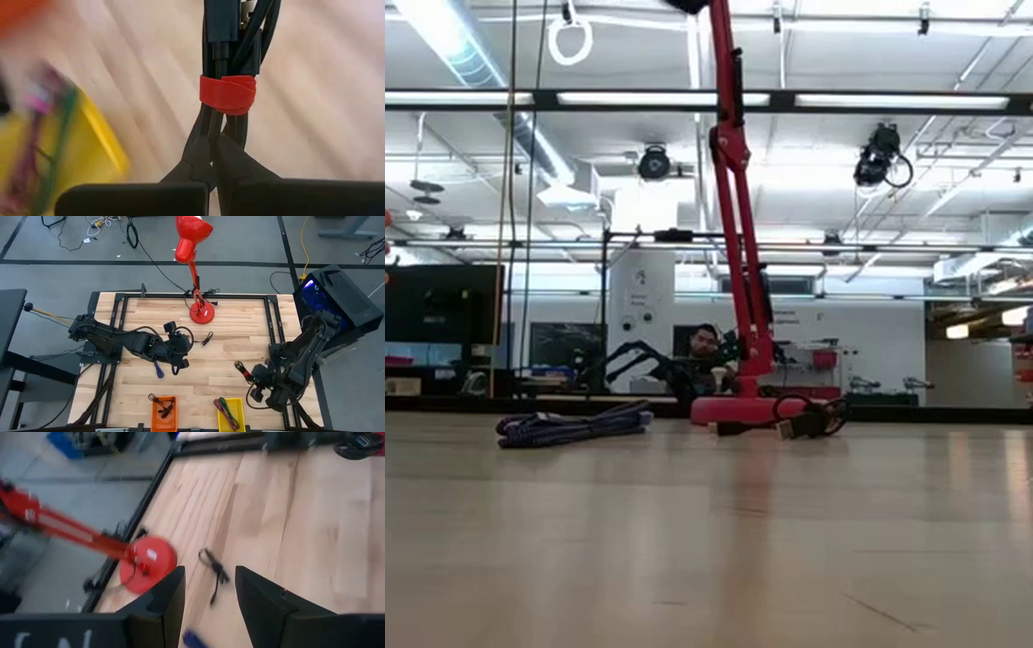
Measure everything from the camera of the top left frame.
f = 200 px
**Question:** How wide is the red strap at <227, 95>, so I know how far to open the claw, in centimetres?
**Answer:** ~2.0 centimeters

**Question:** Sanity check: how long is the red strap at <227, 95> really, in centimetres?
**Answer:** ~2.9 centimeters

